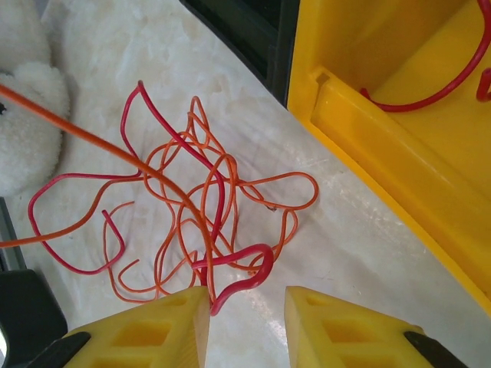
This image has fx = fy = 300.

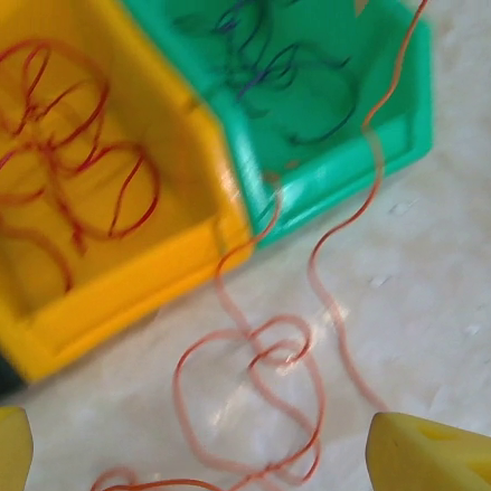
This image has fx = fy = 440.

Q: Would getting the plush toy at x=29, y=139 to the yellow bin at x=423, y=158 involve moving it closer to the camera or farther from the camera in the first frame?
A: Closer.
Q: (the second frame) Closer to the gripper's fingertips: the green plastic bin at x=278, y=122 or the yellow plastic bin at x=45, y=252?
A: The yellow plastic bin.
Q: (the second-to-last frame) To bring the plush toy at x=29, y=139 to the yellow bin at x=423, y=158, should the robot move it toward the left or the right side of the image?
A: Right.
